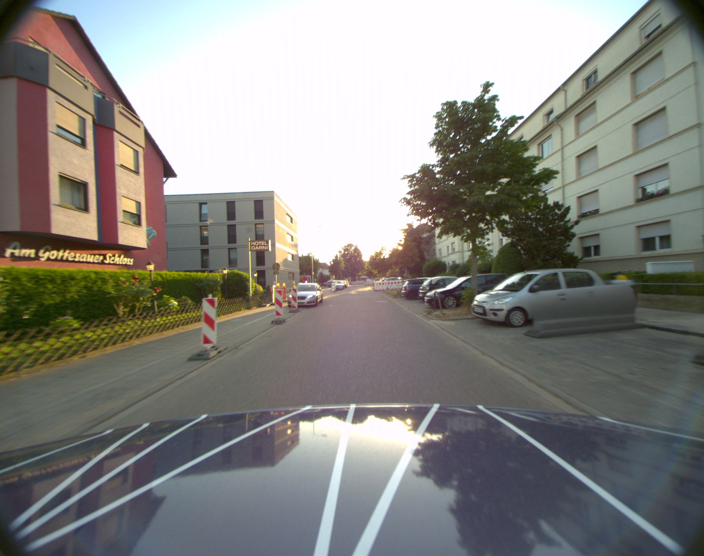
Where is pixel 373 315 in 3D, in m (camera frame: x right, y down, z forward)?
(0.90, 1.59, 11.31)

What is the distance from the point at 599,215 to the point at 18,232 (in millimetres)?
29674

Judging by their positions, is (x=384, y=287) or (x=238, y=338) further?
(x=384, y=287)

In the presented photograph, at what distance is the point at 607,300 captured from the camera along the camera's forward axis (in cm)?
596

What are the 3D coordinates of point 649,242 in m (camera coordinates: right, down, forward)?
(17.22, -2.25, 14.36)

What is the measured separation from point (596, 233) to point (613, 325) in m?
15.9

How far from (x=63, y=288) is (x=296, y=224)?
34605 millimetres

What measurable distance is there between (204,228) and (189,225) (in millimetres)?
1932

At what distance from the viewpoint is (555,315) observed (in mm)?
5696

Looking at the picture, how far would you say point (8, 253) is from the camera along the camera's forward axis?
8992mm

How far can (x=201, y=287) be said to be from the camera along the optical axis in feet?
46.3

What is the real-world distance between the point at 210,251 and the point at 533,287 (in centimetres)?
3299

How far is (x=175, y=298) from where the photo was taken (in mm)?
12377

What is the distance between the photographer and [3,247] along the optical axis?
8970 mm

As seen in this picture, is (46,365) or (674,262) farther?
(674,262)

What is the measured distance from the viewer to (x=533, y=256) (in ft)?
58.1

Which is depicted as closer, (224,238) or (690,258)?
(690,258)

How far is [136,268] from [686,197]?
2956 centimetres

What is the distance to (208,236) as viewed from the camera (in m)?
30.5

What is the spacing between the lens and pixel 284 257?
33776 millimetres

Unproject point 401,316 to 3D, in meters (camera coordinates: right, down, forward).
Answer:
(2.15, 1.56, 10.94)

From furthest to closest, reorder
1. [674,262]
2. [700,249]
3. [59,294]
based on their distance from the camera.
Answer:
[674,262] > [700,249] > [59,294]

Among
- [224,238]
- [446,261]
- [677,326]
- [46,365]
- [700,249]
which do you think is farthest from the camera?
[446,261]
